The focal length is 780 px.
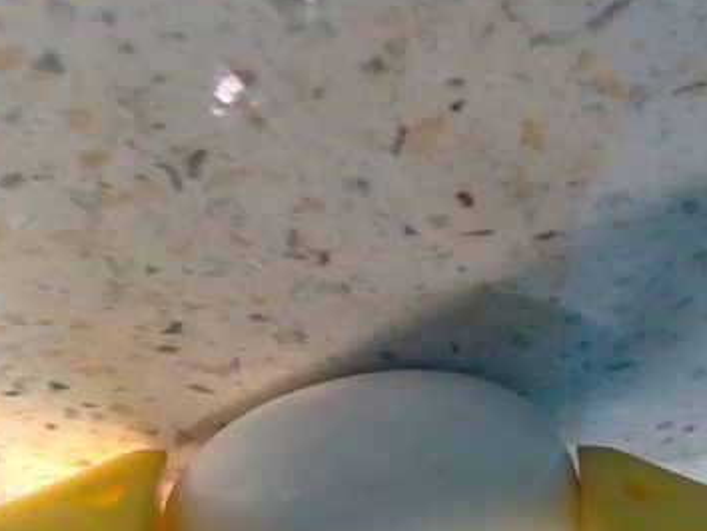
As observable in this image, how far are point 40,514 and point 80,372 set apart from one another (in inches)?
0.55

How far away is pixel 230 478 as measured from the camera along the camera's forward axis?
0.080 m

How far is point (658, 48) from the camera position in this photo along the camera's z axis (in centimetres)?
6.1

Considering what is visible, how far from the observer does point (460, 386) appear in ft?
0.279

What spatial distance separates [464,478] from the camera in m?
0.078

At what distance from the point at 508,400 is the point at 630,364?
0.068ft

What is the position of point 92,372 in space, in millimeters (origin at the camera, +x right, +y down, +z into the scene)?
(-27, 11, 83)

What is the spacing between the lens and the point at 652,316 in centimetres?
9.0

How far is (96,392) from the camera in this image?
85 mm

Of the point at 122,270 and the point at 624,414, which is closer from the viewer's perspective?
the point at 122,270

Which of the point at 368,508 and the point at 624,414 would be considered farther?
the point at 624,414

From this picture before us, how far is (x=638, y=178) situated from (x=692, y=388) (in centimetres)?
4.4

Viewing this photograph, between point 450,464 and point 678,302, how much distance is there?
0.033 metres

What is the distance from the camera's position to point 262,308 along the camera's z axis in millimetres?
78

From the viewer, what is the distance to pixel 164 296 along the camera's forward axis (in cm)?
7.5

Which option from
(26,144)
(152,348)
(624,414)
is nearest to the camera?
(26,144)

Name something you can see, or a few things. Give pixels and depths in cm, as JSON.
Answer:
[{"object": "white charging case", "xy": [368, 508], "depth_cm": 7.6}]

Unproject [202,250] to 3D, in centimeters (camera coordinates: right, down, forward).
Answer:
(-1.4, -0.1, 7.1)
